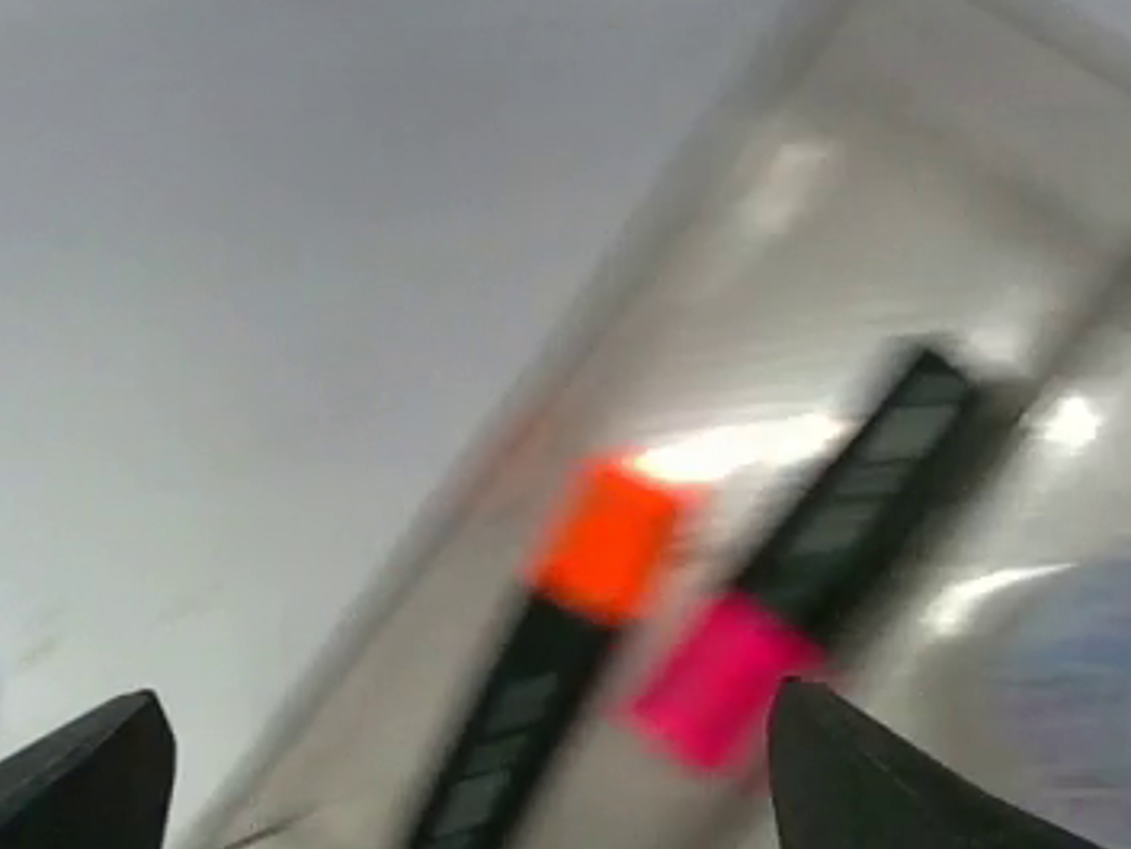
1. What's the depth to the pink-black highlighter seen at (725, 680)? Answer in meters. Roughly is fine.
0.27
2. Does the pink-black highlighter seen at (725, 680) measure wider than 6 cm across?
No
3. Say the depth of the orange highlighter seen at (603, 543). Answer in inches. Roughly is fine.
11
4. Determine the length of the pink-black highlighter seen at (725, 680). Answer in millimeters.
103
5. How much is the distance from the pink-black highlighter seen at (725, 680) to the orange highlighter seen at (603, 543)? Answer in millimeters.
39
